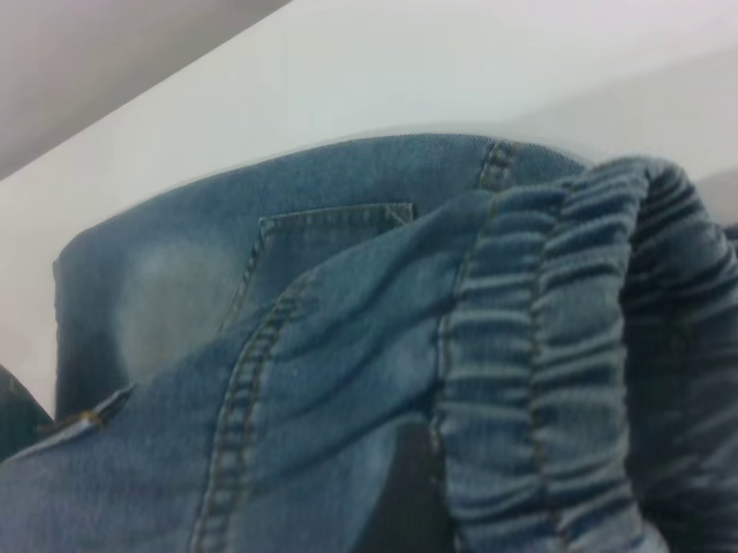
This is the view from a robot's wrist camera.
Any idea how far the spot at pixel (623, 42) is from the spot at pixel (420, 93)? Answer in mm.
96 millimeters
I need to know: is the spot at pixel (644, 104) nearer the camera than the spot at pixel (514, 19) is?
Yes
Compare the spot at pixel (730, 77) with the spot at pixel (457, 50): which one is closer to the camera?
The spot at pixel (730, 77)
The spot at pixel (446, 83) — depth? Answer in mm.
322 millimeters
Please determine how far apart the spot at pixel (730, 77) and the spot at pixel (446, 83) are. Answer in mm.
122 millimeters
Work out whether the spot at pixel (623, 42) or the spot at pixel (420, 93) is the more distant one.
The spot at pixel (420, 93)
